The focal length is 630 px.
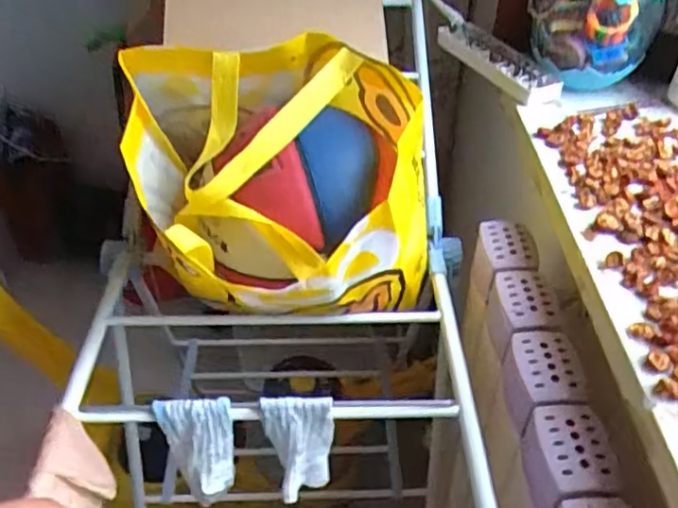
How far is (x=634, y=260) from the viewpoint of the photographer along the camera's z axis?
54.4cm

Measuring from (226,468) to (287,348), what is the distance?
470mm

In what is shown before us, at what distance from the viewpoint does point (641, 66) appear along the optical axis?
2.522 ft

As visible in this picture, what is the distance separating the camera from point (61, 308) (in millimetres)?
1585

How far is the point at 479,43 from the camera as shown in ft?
2.70

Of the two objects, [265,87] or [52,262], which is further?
[52,262]

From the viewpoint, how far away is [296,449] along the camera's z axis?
0.57 meters

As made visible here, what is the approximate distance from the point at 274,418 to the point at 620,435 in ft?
0.93

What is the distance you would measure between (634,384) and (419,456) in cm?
77.3

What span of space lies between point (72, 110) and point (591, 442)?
1.23 metres

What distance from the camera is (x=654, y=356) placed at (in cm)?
47.0

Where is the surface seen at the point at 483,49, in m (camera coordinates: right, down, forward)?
(0.189, -0.267, 0.822)

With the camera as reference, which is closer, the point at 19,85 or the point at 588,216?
the point at 588,216

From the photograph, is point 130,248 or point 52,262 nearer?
point 130,248

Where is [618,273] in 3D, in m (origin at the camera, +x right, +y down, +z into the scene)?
(0.238, 0.016, 0.536)

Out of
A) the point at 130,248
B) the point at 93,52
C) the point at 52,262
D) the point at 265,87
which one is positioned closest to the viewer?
the point at 265,87

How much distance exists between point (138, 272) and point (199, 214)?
0.27m

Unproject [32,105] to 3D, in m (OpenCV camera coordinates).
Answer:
(-0.686, -0.333, 1.411)

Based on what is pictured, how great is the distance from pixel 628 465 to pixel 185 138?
1.700 feet

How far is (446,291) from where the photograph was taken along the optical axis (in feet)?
2.26

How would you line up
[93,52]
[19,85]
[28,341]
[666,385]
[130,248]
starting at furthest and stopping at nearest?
[19,85], [93,52], [28,341], [130,248], [666,385]

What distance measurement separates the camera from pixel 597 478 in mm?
471

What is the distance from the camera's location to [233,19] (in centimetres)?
79.6
